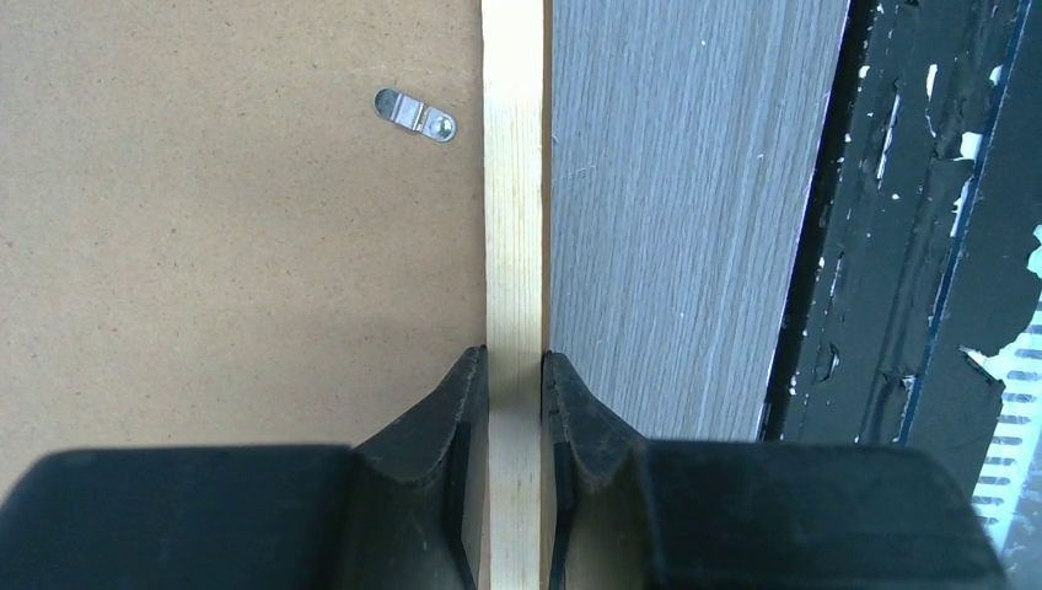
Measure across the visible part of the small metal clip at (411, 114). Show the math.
Actual span ~ 3.3 cm
Edge pixels: (374, 98), (455, 133)
Span in pixels = sqrt((455 - 374)**2 + (133 - 98)**2) = 88 px
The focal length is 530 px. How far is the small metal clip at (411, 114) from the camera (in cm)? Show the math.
Depth = focal length * actual span / span in pixels = 530 * 3.3 / 88 = 19.9 cm
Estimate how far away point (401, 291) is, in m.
0.219
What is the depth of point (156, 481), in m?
0.033
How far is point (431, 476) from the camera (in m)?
0.063
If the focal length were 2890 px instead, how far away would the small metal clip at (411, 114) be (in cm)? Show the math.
Depth = focal length * actual span / span in pixels = 2890 * 3.3 / 88 = 108.4 cm
